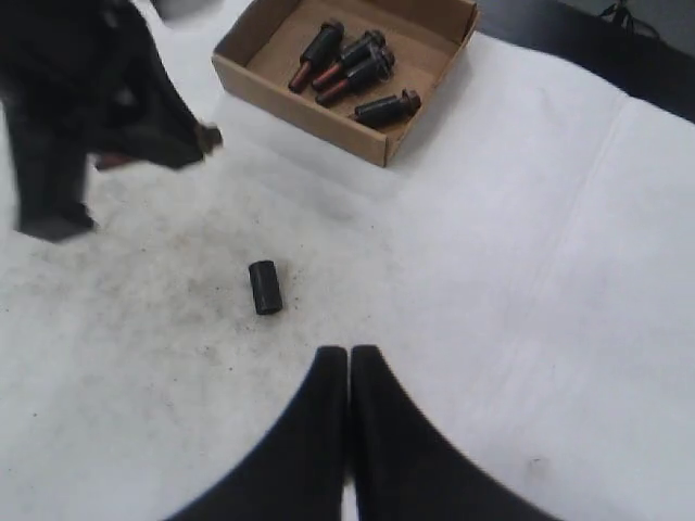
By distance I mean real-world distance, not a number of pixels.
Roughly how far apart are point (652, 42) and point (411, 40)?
8.16 inches

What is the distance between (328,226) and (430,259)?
0.252 ft

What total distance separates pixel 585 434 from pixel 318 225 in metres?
0.218

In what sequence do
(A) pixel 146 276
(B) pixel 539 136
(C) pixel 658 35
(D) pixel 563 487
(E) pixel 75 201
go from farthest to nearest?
(C) pixel 658 35 > (B) pixel 539 136 > (A) pixel 146 276 > (D) pixel 563 487 > (E) pixel 75 201

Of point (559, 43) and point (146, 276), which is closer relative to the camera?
point (146, 276)

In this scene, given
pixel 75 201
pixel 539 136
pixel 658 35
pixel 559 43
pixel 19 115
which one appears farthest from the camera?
pixel 658 35

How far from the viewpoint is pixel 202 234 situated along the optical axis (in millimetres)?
381

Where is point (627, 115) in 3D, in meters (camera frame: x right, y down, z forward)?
(0.222, -0.096, 0.426)

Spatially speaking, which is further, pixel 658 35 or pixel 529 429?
pixel 658 35

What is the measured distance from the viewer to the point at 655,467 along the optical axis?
1.048ft

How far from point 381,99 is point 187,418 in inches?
10.41

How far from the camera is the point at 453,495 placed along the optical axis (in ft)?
0.212

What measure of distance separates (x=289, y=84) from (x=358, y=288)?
17.8 centimetres

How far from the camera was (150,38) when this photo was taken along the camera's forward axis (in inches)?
9.62

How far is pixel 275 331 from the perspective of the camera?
352 millimetres

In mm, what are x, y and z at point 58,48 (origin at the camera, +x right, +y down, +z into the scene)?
(-104, -68, 194)

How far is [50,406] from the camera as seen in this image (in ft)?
1.086

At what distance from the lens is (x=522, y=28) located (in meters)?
0.467

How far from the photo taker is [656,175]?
40.4 cm

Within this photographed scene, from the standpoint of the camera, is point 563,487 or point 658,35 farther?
point 658,35

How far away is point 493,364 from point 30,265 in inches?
12.57

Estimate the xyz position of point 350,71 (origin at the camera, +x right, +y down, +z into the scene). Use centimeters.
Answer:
(0.2, -13.2, 42.7)

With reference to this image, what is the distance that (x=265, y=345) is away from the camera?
0.348m
